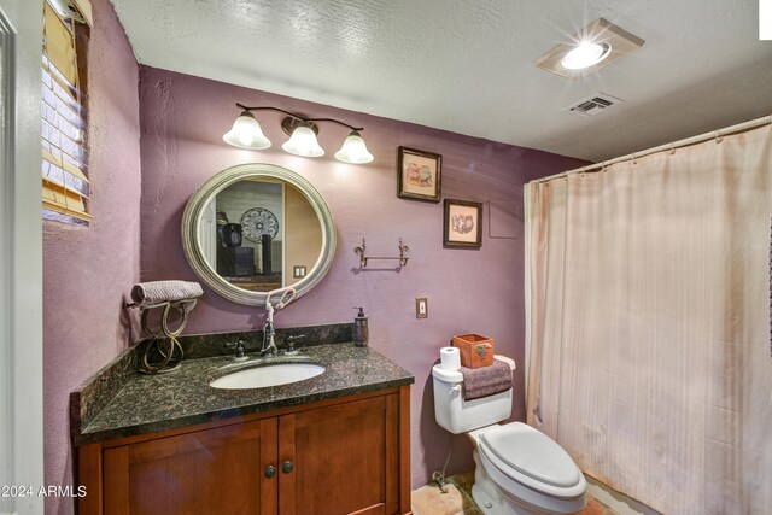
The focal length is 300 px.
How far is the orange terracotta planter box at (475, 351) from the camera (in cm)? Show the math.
Endpoints: (451, 344), (494, 344)
Physical span ≈ 23.5 cm
Span in the image = 494 - 451 = 43 px
Depth = focal length × physical span / span in the image = 300 × 23.5 / 43 = 164.0 cm
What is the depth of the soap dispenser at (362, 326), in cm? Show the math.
Endpoints: (360, 306), (361, 347)
Physical span ≈ 20.3 cm
Span in the image = √((361 - 360)² + (347 - 306)²) = 41 px
Depth = focal length × physical span / span in the image = 300 × 20.3 / 41 = 148.5 cm
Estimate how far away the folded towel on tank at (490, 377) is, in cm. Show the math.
Endpoints: (461, 385), (513, 373)
Physical span ≈ 28.4 cm
Span in the image = √((513 - 461)² + (385 - 373)²) = 53 px
Depth = focal length × physical span / span in the image = 300 × 28.4 / 53 = 160.8 cm
